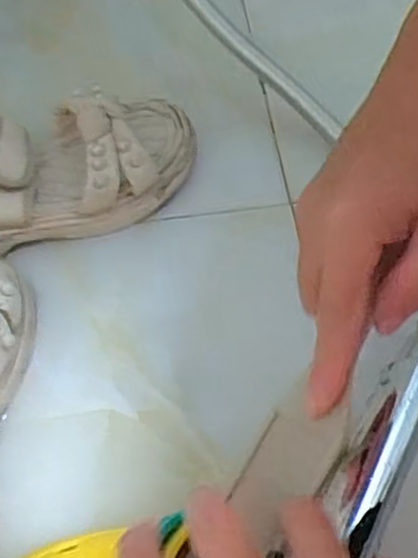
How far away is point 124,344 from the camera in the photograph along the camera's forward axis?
0.397 m

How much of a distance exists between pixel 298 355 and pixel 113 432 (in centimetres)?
11.7

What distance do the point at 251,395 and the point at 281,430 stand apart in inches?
3.40

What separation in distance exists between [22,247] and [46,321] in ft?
0.182

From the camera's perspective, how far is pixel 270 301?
41.5 cm

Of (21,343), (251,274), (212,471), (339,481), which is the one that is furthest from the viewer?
(251,274)

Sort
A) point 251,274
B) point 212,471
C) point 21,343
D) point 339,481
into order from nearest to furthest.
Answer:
1. point 339,481
2. point 212,471
3. point 21,343
4. point 251,274

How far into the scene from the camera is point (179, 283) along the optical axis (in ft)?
1.371

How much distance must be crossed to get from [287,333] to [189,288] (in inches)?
2.64

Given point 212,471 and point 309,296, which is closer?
point 309,296

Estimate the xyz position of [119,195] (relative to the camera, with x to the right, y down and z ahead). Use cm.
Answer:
(-5.8, -5.4, 43.7)

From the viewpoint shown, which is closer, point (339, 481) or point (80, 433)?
point (339, 481)

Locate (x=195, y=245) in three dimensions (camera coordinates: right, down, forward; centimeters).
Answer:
(-0.9, -2.2, 43.6)

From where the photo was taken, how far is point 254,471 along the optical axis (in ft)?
0.952

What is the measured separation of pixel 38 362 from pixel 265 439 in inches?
6.14

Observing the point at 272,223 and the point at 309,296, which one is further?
the point at 272,223

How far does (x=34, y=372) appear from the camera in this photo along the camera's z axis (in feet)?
1.257

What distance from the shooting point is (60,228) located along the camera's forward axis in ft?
1.416

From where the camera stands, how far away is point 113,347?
397mm

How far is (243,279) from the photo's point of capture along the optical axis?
423 millimetres

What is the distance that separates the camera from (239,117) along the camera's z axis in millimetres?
517

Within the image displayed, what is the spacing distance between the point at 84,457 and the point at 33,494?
0.106 ft

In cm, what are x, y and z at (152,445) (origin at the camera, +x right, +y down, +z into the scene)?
(-3.1, 9.1, 35.9)
